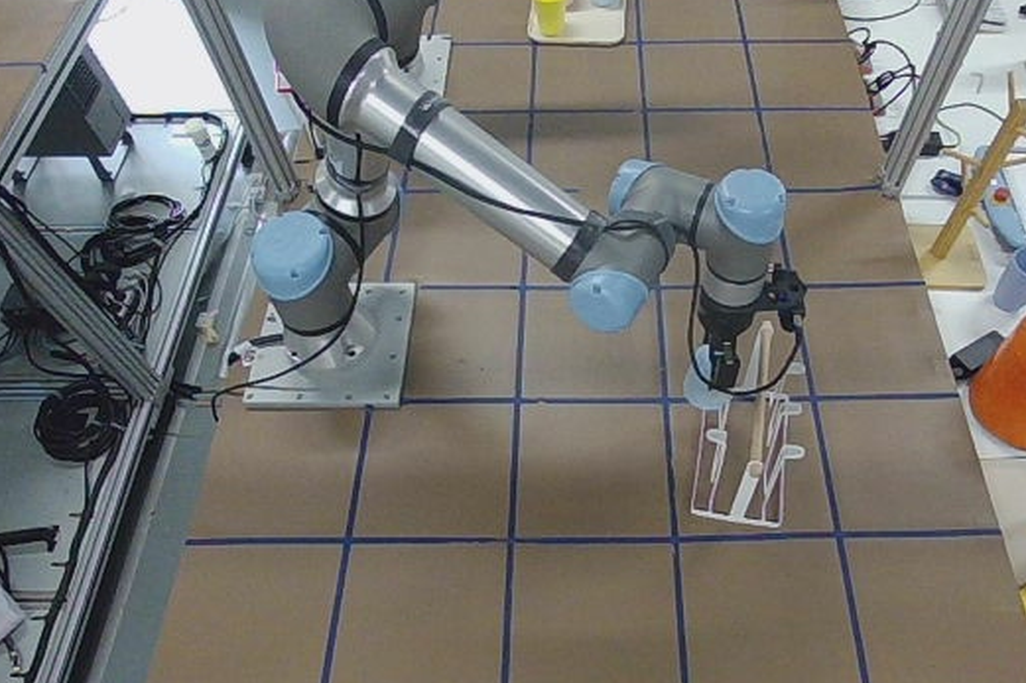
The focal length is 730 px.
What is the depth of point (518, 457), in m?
1.13
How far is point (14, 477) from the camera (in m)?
1.85
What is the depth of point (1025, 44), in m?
1.75
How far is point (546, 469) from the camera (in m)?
1.12
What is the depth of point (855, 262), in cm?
131.6
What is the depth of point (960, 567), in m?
1.03
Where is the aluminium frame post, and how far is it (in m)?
(967, 12), 1.100 m
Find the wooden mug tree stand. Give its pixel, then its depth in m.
(954, 243), 1.419 m
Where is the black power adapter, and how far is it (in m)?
(960, 365), 1.261 m
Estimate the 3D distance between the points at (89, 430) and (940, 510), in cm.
200.8
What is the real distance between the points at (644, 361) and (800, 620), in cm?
48.1
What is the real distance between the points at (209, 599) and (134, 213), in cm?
182.4
